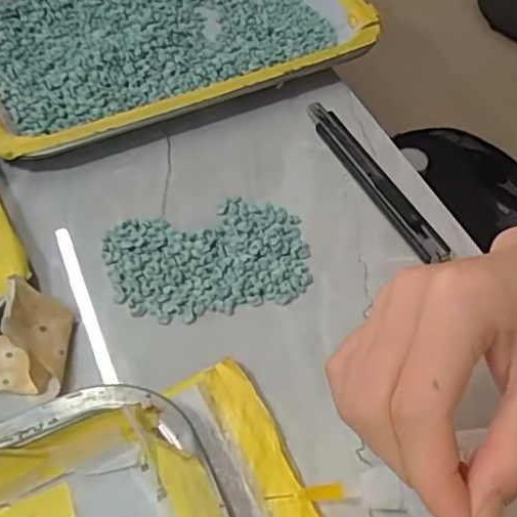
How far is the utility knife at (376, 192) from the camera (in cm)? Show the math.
Edge pixels: (309, 107), (443, 262)
Physical size parallel to the image plane ≈ 11.8 cm
Size in the image = √((443 − 309)² + (262 − 107)²) = 205 px
Focal length ≈ 650 px
Distance from the camera = focal length × physical size / size in the image = 650 × 11.8 / 205 = 37.4 cm
